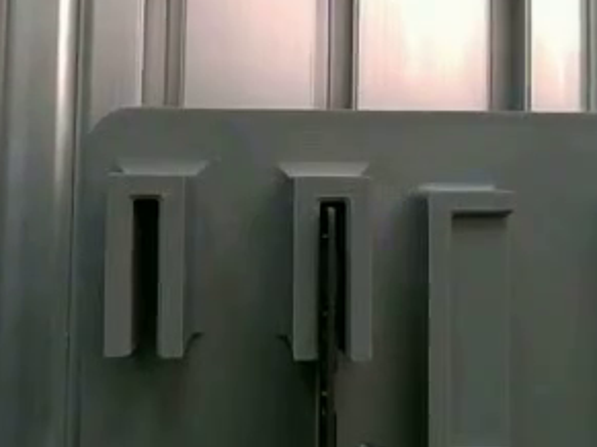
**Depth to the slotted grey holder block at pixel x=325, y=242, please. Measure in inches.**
6.4 in

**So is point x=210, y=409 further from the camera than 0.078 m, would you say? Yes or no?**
Yes

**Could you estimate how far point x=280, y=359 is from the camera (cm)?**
18.3 cm

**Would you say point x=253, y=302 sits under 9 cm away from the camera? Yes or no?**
No

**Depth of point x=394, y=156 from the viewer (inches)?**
7.1 in

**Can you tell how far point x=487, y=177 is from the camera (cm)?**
18.3 cm

